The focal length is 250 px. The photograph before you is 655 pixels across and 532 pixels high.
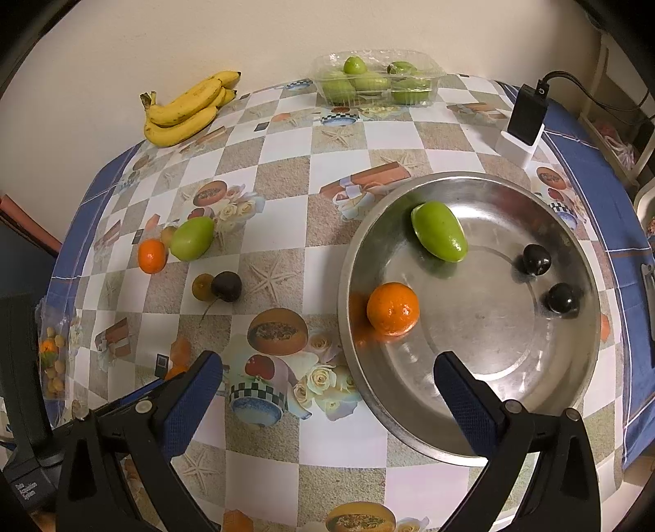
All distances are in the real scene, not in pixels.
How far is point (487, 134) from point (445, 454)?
1.180 feet

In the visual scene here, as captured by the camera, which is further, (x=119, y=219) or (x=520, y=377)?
(x=119, y=219)

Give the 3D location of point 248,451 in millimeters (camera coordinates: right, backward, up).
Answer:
(-64, -166, -140)

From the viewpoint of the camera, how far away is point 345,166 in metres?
0.251

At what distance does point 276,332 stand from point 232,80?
1.539ft

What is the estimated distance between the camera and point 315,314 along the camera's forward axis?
7.91 inches

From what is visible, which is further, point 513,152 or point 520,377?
point 513,152

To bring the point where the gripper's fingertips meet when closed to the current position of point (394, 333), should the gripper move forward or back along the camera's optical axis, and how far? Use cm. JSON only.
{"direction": "forward", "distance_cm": 3.5}

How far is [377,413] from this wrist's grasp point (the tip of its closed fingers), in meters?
0.053

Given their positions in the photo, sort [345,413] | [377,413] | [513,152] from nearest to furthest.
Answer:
[377,413]
[345,413]
[513,152]

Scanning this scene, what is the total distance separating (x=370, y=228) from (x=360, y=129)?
0.571ft

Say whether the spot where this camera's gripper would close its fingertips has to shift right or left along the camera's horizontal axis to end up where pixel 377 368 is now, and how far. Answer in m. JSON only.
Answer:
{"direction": "right", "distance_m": 0.034}

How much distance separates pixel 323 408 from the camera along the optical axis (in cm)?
17.2

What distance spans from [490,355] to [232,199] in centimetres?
30.2

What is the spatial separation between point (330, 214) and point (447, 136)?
0.189 meters

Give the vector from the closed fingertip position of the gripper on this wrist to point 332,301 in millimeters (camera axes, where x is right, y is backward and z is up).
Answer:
(4, -73, 20)

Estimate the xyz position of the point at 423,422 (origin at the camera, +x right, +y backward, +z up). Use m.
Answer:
(0.065, -0.142, -0.096)

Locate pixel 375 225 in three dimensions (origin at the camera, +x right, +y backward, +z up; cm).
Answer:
(3.7, -18.6, 4.3)

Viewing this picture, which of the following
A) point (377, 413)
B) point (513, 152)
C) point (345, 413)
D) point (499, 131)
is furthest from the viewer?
point (499, 131)

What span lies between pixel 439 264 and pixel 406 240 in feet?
0.114

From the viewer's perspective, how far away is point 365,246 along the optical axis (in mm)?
183

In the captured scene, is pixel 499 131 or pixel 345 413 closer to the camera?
pixel 345 413

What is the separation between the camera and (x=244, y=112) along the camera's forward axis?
35.2 centimetres

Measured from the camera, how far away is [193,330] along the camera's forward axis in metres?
0.216

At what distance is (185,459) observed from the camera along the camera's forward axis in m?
0.168

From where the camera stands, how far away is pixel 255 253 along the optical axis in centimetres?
23.3

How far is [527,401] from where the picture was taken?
0.136 metres
